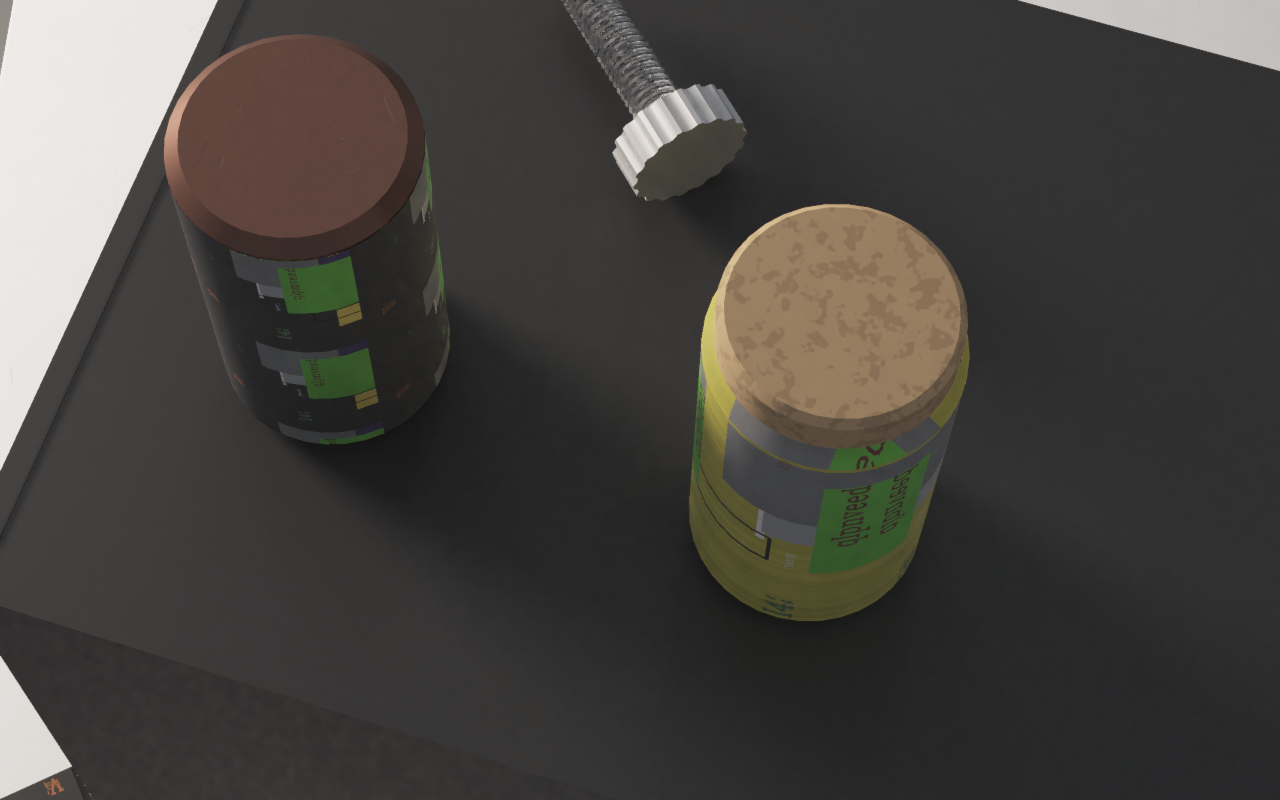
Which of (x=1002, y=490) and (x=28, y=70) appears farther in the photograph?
(x=28, y=70)

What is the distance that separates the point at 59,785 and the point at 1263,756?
663mm

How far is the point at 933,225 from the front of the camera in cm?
77.8

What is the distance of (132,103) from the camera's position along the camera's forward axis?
140.6cm

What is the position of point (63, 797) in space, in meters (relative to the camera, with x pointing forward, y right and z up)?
(1.195, -0.268, -0.185)

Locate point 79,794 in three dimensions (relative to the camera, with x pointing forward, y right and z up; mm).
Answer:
(1195, -261, -183)

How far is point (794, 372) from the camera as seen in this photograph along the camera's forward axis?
24.01 inches

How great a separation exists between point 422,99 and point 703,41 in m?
0.090

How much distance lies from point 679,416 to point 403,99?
0.477 ft

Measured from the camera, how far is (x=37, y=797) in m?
1.194

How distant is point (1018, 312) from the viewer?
0.766m

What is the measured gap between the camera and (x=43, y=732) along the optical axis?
125.6 cm

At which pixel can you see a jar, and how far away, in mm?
(824, 409), 606 mm

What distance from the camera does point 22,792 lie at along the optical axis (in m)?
1.195

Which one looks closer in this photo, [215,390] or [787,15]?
[215,390]

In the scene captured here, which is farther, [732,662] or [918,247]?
[732,662]

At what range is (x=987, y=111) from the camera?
2.609 feet

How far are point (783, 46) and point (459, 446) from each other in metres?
0.168

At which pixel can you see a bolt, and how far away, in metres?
(663, 115), 0.750 metres
